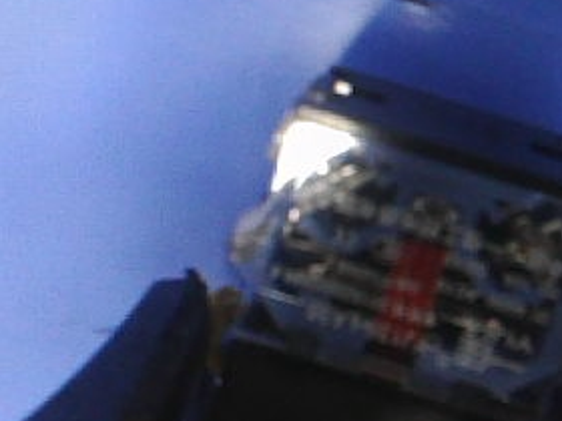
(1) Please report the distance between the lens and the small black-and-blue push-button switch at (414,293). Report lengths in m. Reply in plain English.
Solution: Roughly 0.103 m from the viewpoint.
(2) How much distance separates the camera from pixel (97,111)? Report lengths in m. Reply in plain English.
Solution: 0.138 m or so.
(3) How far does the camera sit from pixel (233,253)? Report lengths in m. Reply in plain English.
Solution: Maybe 0.109 m.
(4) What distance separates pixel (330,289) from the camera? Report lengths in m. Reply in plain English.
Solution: 0.104 m or so.
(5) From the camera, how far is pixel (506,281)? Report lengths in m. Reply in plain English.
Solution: It's 0.101 m away.
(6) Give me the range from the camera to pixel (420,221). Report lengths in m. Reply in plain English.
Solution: I'd say 0.101 m.
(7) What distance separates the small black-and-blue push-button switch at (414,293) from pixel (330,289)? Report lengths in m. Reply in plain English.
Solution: Estimated: 0.009 m.
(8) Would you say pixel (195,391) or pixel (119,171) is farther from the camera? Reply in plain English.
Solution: Pixel (119,171) sits farther back.
